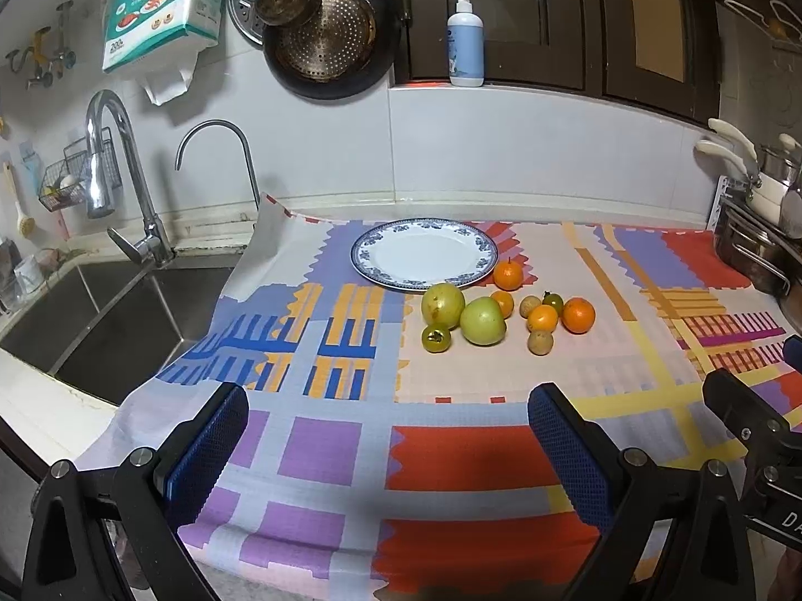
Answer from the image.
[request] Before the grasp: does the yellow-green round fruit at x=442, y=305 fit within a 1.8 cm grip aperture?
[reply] No.
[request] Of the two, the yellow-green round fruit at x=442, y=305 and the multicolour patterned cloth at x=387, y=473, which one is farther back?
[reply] I think the yellow-green round fruit.
